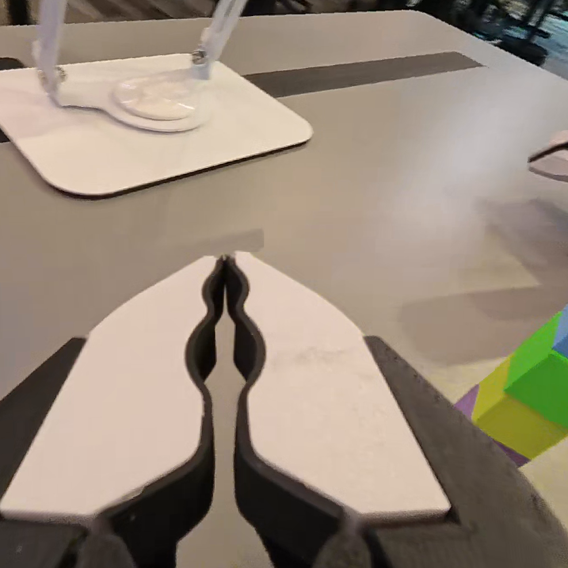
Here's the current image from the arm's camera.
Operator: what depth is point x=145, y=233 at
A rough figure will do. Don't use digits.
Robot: Twenty-six centimetres
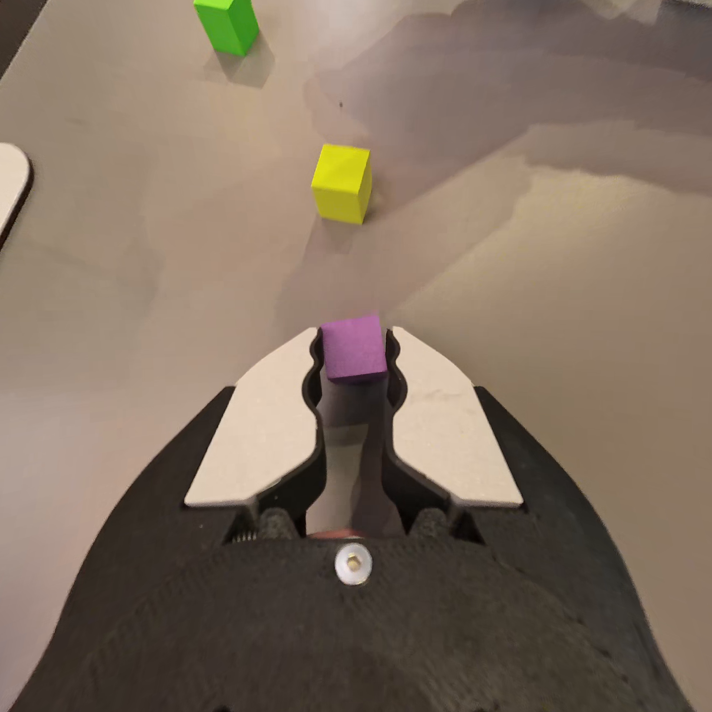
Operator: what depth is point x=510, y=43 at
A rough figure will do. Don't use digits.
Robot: Nineteen centimetres
